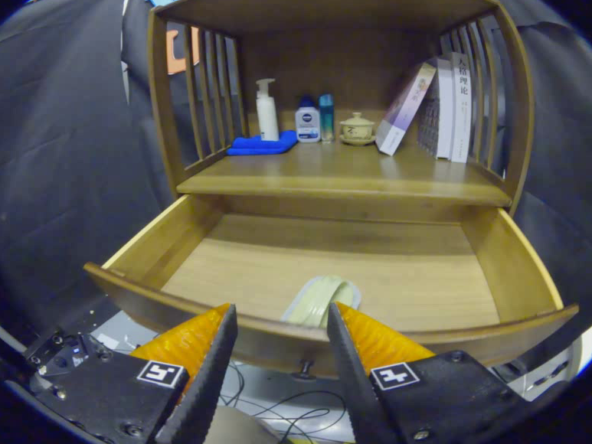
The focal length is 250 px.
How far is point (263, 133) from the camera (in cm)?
56.6
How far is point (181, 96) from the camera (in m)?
0.87
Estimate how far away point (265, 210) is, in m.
0.49
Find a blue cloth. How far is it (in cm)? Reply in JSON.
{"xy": [246, 147], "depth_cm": 52.6}
